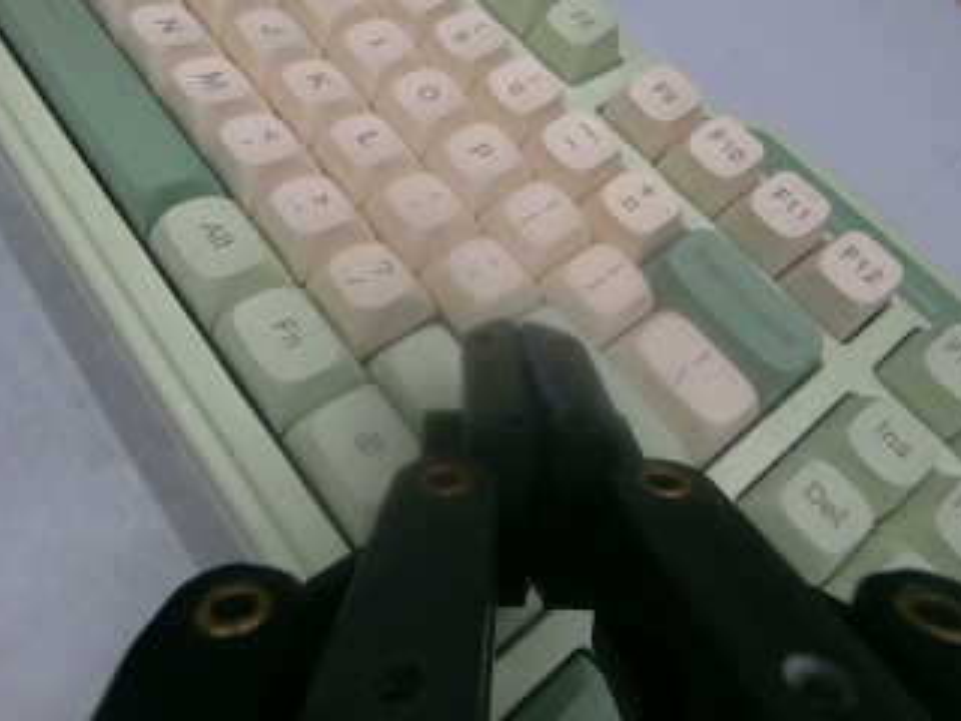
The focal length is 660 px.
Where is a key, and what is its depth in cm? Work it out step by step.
Location: (478, 277)
Edges: (443, 311), (516, 263)
Size in pixels = √((516 - 443)² + (311 - 263)²) = 87 px
Real size ≈ 1.7 cm
Distance = focal length × real size / size in pixels = 660 × 1.7 / 87 = 12.9 cm
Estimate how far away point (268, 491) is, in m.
0.10
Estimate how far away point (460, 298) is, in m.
0.12
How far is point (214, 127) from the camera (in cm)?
12.9
